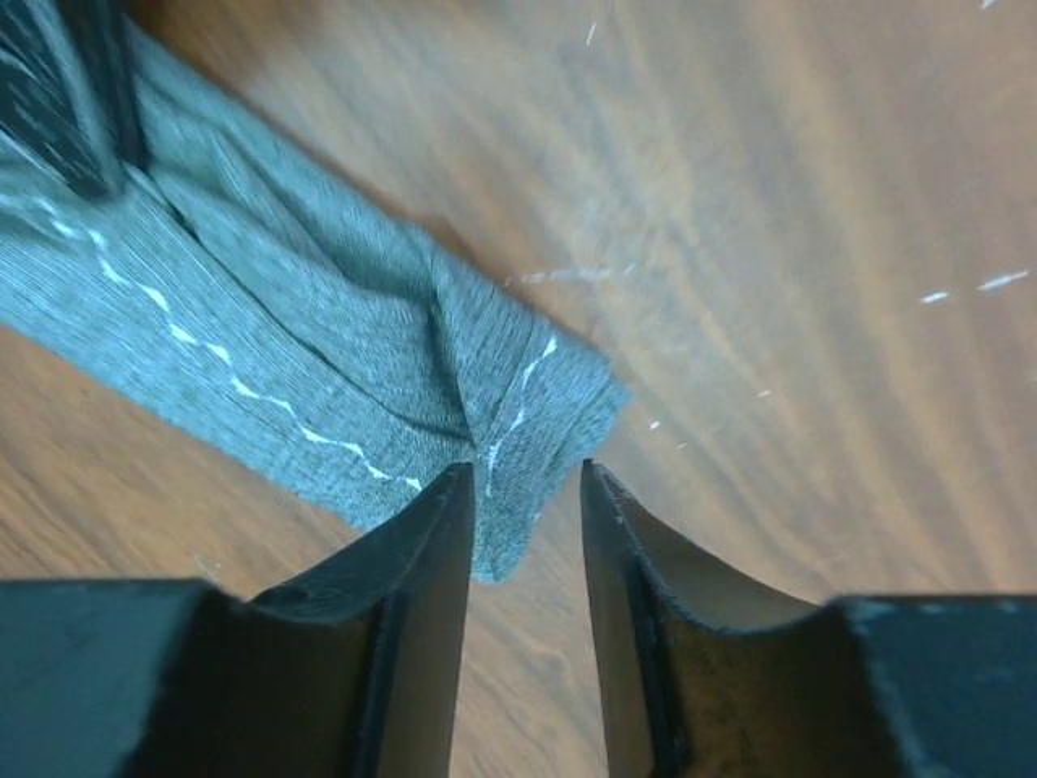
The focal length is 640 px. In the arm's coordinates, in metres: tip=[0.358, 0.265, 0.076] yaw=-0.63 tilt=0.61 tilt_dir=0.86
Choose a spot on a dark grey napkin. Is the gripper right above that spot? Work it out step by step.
Dark grey napkin: pixel (289, 323)
Spot straight below the gripper: (519, 427)
Offset right in the picture ≈ -0.061 m
Offset up in the picture ≈ 0.031 m
Picture right, in the arm's axes = (cos(yaw), sin(yaw)) = (cos(-0.63), sin(-0.63)) = (0.808, -0.589)
Picture up, in the arm's axes = (-sin(yaw), cos(yaw)) = (0.589, 0.808)
Move = offset right * picture right + offset up * picture up = -0.061 * (0.808, -0.589) + 0.031 * (0.589, 0.808) = (-0.031, 0.061) m
Target = tip + move = (0.358, 0.265) + (-0.031, 0.061) = (0.327, 0.326) m
Distance to move = sqrt((-0.031)^2 + 0.061^2) = 0.068 m
Lined up (within 0.02 m)? 0.068 >= 0.02, so no
